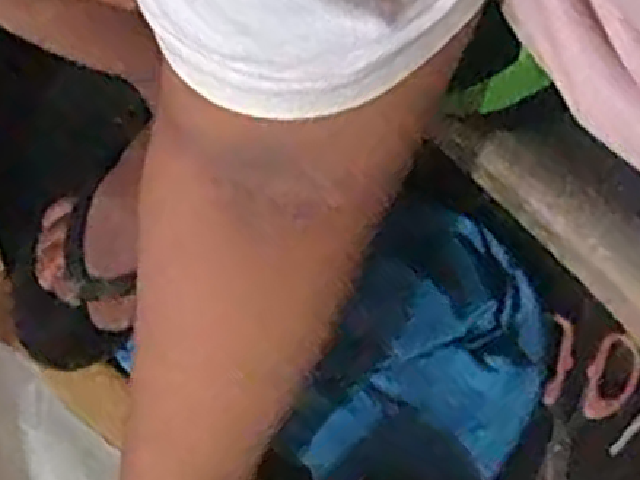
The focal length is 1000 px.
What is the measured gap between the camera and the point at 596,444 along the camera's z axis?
72.3 centimetres

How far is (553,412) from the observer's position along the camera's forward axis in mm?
728

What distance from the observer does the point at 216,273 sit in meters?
0.45

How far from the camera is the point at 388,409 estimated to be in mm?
729

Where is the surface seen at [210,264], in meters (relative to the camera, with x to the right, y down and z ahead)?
(-0.049, 0.011, 0.446)

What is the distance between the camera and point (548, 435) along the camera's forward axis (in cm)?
72.5

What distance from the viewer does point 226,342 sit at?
46.9 cm

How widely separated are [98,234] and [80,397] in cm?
12.3

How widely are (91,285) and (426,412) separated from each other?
0.846 feet

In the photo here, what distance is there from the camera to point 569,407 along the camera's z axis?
727 mm

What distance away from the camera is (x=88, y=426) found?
28.48 inches

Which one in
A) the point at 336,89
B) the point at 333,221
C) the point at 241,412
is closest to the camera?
the point at 336,89

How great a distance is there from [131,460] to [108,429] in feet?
0.75

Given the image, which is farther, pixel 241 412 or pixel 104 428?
pixel 104 428

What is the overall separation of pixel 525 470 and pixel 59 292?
0.36 m

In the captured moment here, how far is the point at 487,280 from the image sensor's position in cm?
74.8

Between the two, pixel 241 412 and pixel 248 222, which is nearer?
pixel 248 222

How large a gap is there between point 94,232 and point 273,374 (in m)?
0.27

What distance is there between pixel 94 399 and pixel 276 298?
0.32 metres

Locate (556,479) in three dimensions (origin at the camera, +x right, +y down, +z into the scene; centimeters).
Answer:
(17.3, 17.5, 72.1)

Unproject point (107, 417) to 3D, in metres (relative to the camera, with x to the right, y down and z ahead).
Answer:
(-0.155, 0.130, 0.728)

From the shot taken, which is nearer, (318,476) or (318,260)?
(318,260)

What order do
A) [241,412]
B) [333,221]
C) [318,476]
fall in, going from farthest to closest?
[318,476] > [241,412] > [333,221]
